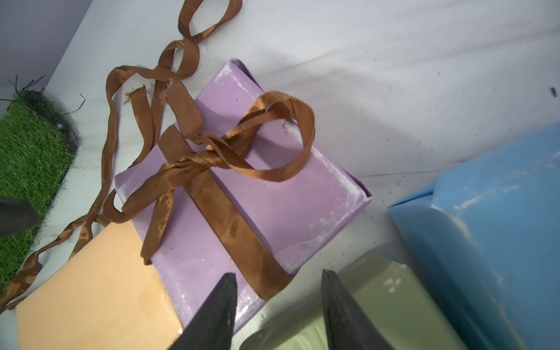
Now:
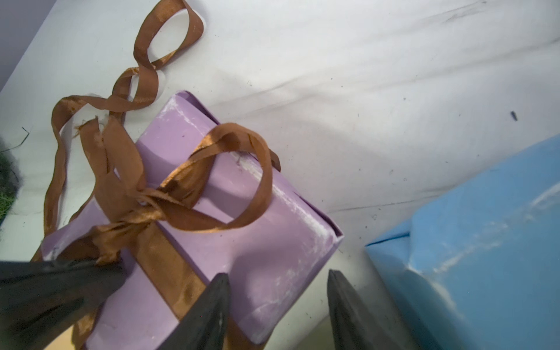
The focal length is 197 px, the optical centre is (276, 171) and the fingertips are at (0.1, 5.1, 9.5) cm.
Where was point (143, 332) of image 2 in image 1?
[194, 254]
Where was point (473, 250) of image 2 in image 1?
[493, 191]
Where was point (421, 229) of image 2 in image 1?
[445, 183]
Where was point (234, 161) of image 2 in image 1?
[281, 124]
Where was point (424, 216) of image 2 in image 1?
[448, 176]
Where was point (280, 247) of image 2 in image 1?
[316, 200]
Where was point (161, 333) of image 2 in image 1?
[209, 257]
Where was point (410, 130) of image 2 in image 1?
[441, 104]
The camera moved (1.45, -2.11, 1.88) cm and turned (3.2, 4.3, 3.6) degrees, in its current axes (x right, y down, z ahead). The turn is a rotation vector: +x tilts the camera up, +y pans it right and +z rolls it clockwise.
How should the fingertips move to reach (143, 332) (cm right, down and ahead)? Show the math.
Match in image 1: (194, 254)
Lens distortion: small
With the camera's turn undone = (194, 254) rotated by (-3.2, -4.3, -3.6) degrees = (180, 276)
Disparity in y = 276 - 332 = -56 px
Pixels from centre = 276 - 171 = 105 px
Depth = (focal length * move down - pixels from centre * move ahead) / disparity = (197 * (-2.11) - 105 * 1.88) / (-56) = (-415.67 - 197.4) / (-56) = -613.07 / (-56) = 10.9 cm
Right of the camera: about -7.4 cm
Down from the camera: about 8.4 cm
Offset = (right, down, depth) - fingertips = (-7.4, 8.4, 10.9) - (0.1, 5.1, 9.5) = (-7.5, 3.3, 1.4) cm
Is that point where the fingertips would close? no
